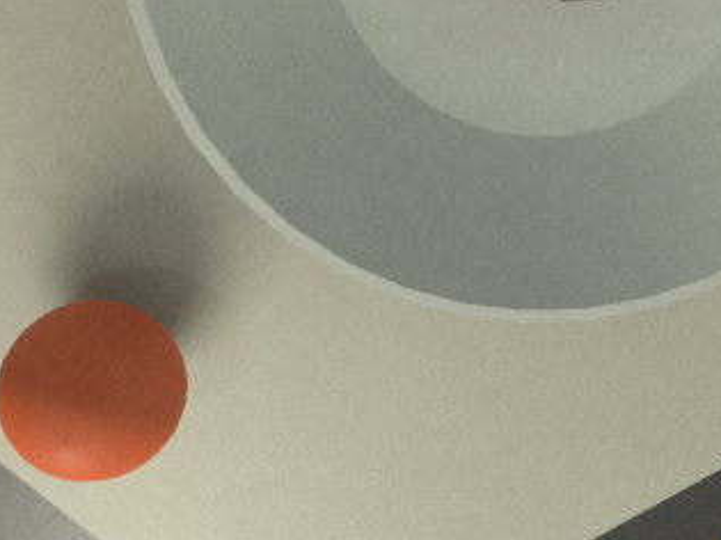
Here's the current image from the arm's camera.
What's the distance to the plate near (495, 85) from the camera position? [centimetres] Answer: From where the picture was taken, the plate near (495, 85) is about 21.8 cm away.
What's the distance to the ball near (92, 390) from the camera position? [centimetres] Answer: From where the picture was taken, the ball near (92, 390) is about 22.7 cm away.
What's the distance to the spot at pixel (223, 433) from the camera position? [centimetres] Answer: From where the picture was taken, the spot at pixel (223, 433) is about 27.7 cm away.
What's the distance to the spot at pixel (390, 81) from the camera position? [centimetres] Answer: From where the picture was taken, the spot at pixel (390, 81) is about 21.9 cm away.
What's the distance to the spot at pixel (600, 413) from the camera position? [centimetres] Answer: From where the picture was taken, the spot at pixel (600, 413) is about 26.5 cm away.
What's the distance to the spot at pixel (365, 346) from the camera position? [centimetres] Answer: From where the picture was taken, the spot at pixel (365, 346) is about 26.0 cm away.
